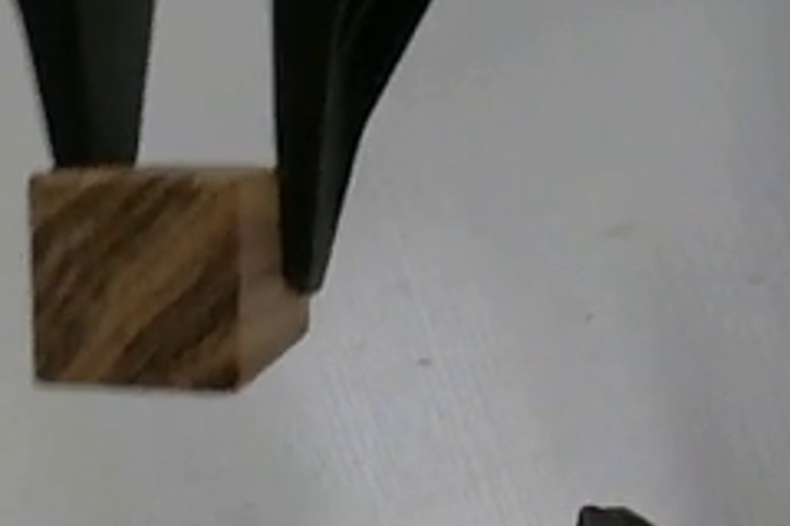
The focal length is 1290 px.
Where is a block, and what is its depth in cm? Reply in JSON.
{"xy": [159, 290], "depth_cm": 17.6}
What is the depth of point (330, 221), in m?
0.21
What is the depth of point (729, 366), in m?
0.46
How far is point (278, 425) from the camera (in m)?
0.51
